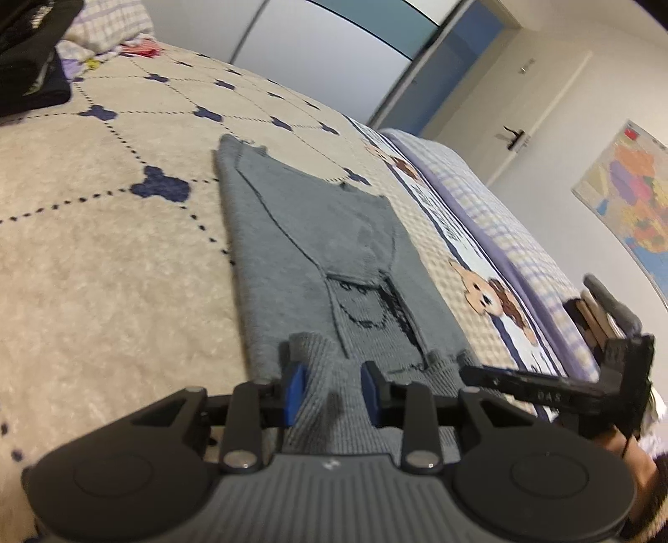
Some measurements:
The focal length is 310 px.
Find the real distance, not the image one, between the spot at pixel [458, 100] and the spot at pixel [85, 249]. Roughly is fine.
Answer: 2829 millimeters
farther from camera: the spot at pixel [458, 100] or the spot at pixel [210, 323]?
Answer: The spot at pixel [458, 100]
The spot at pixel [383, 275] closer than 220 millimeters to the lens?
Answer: Nope
